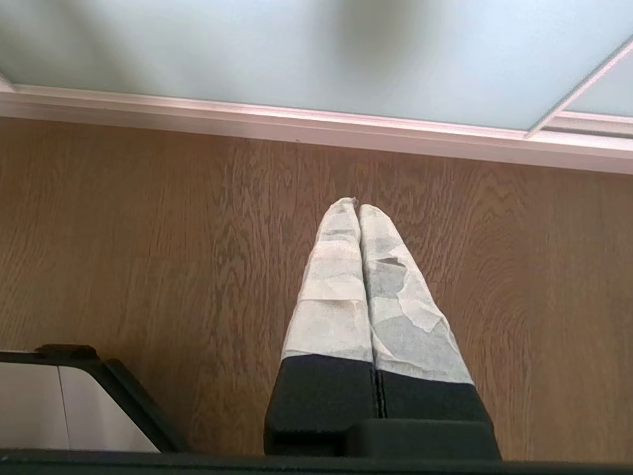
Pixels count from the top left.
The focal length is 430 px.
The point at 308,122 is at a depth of 67.1 centimetres.
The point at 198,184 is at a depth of 70.4 centimetres.
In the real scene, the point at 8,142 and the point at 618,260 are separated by 104.2 centimetres, point to point.
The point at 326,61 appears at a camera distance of 52.7 centimetres.
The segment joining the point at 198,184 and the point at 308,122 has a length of 20.8 centimetres.
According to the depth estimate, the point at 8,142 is 71.0 centimetres from the camera.
